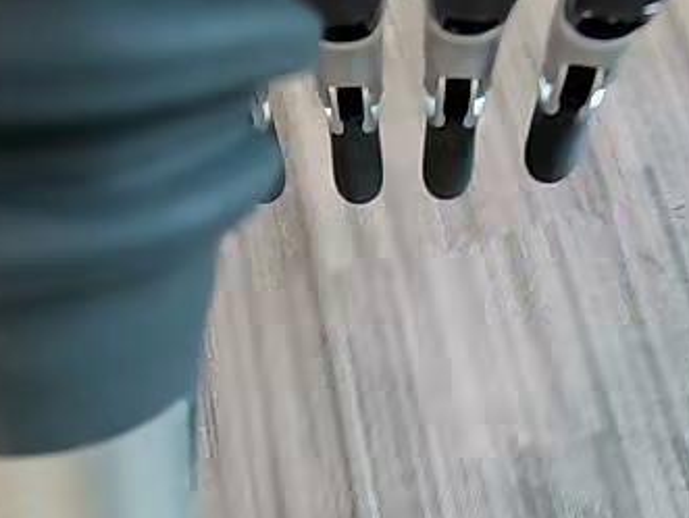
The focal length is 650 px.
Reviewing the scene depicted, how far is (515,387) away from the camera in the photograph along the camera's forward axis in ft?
2.019

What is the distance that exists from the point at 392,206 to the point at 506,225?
0.384ft

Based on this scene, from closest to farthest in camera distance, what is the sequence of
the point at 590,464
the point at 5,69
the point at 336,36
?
the point at 5,69 → the point at 336,36 → the point at 590,464

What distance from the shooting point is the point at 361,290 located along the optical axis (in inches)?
26.47

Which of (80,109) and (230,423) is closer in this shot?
(80,109)

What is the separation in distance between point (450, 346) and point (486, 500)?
0.147 meters

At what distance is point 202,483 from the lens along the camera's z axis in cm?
63.8

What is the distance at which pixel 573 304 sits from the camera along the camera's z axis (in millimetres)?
630

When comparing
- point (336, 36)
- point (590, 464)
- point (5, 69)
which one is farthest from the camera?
point (590, 464)

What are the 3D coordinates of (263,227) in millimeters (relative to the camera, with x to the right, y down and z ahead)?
(-89, -33, 715)

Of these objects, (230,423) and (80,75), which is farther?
(230,423)

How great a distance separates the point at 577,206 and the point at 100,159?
66.1 cm

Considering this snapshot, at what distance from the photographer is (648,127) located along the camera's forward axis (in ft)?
2.207

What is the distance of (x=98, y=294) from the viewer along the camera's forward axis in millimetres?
50

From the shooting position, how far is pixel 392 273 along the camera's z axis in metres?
0.672

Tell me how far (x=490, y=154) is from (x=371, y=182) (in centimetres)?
52.0

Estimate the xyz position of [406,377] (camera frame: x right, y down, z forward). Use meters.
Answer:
(0.061, 0.116, 0.636)

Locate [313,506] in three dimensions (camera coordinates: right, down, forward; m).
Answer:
(-0.030, 0.239, 0.613)

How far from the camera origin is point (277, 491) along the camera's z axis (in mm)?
623

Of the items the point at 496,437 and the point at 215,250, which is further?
the point at 496,437

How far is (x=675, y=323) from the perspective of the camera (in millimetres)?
608

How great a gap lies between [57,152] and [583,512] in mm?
621

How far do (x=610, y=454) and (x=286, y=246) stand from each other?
374 millimetres
